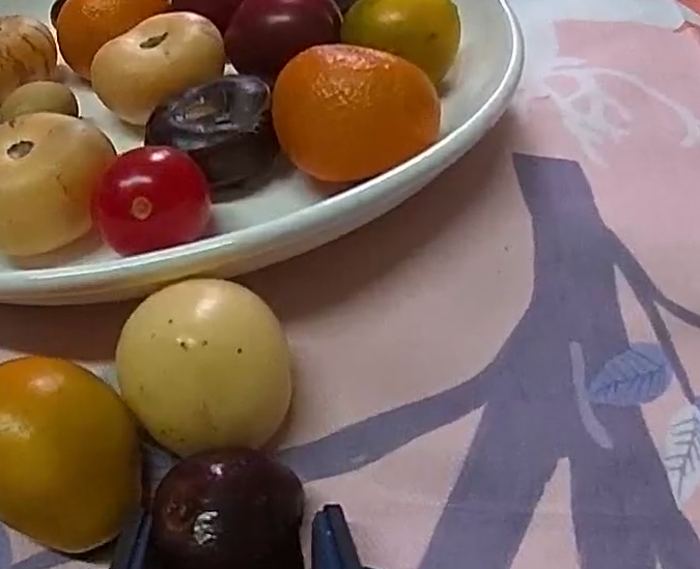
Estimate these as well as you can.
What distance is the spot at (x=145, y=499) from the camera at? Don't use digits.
Thirteen centimetres

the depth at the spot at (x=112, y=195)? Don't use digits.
Fifteen centimetres

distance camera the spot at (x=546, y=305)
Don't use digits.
Sixteen centimetres

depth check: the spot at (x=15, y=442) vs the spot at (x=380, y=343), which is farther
The spot at (x=380, y=343)

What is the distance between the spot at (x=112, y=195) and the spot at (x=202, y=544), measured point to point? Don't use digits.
Nine centimetres

